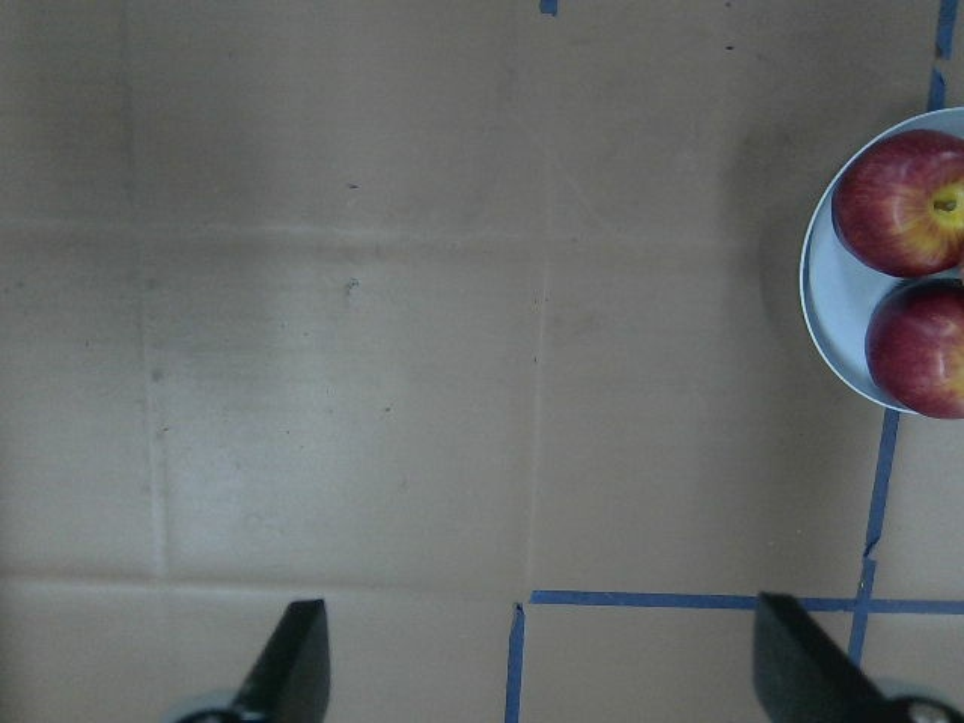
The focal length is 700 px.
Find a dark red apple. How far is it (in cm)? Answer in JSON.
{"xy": [898, 196], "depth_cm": 35.7}
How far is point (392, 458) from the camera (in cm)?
45.8
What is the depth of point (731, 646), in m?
0.484
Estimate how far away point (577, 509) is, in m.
0.465
